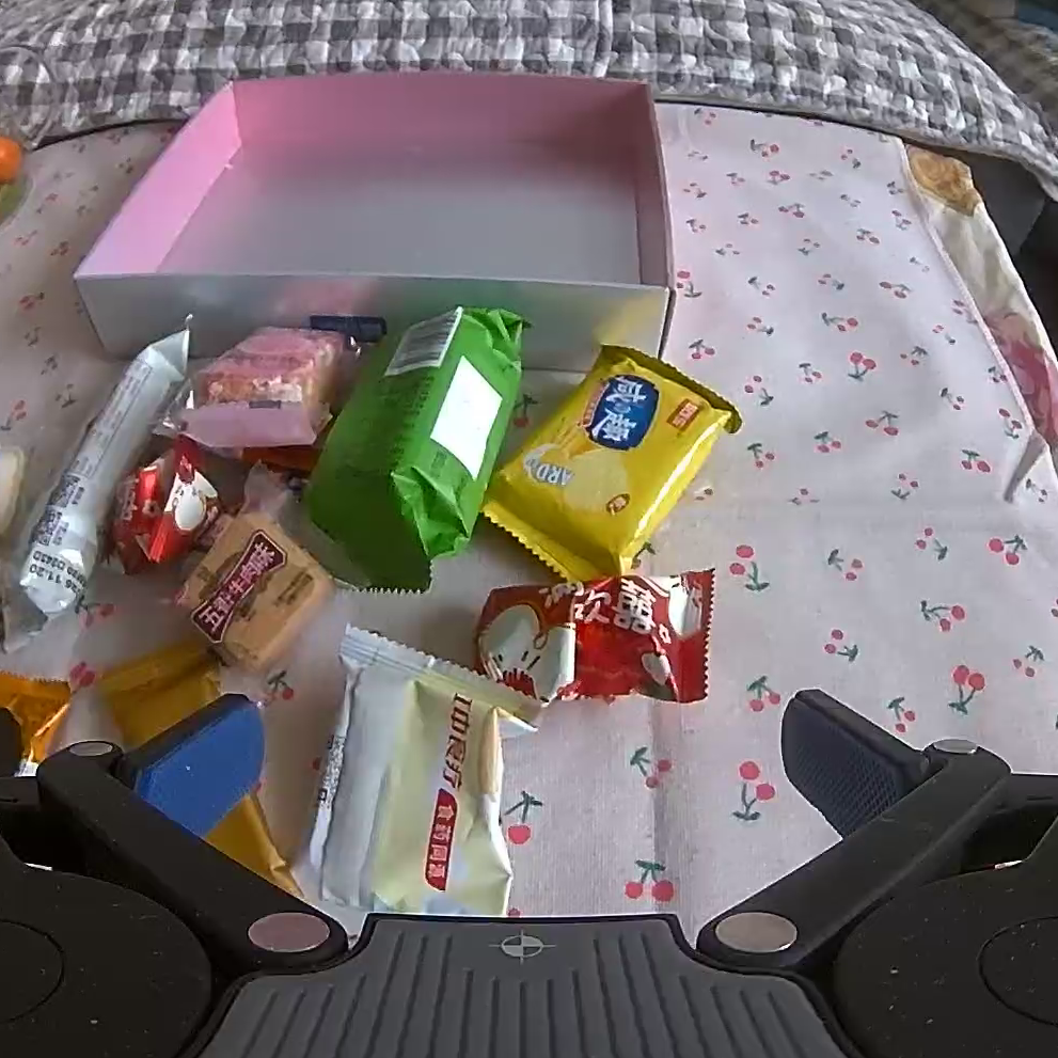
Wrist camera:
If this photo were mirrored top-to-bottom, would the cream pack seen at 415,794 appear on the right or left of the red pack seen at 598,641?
Left
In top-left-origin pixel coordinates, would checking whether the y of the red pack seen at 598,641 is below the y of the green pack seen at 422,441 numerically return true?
No
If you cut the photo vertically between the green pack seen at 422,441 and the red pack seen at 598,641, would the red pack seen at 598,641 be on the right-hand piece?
Yes
